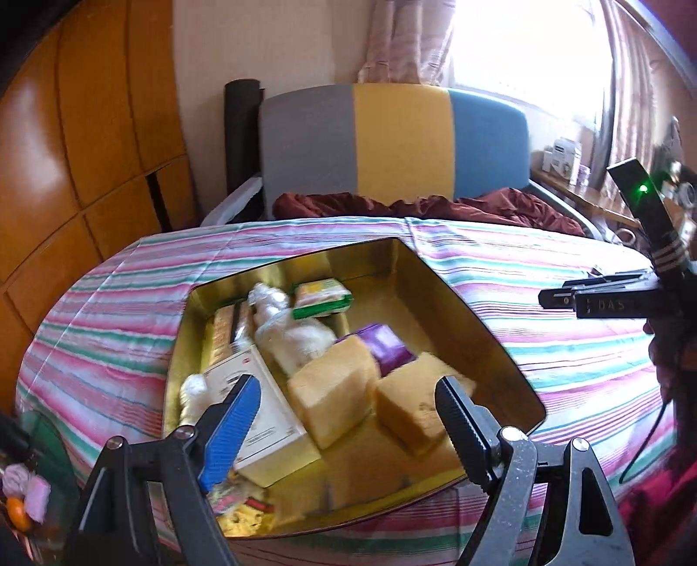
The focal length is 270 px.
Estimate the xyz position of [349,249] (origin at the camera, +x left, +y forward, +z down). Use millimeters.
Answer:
(-4, 331, -69)

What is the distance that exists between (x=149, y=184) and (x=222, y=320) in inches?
40.77

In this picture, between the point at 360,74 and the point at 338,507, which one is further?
the point at 360,74

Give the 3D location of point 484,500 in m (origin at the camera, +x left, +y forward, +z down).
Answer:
(-0.106, 0.144, 0.151)

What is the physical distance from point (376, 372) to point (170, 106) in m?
1.493

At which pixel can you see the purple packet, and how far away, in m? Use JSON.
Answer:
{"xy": [386, 348], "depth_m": 0.227}

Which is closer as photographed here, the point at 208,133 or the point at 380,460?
the point at 380,460

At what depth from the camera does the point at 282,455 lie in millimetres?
151

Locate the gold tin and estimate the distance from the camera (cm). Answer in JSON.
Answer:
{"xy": [497, 344], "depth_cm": 19.7}

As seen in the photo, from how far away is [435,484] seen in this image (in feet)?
0.521

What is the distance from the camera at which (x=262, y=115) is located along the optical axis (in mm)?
836

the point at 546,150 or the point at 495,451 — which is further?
the point at 546,150

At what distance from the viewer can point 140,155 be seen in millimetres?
727

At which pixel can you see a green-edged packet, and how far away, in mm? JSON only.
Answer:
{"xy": [322, 298], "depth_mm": 251}

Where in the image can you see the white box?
[261,414]

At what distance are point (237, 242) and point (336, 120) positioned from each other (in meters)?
0.691

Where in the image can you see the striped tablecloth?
[113, 331]

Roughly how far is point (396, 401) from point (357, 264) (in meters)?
0.211

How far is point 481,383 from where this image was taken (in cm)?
22.5

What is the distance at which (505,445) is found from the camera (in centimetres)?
6.5

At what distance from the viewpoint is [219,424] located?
0.077m

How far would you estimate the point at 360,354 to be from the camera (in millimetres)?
195
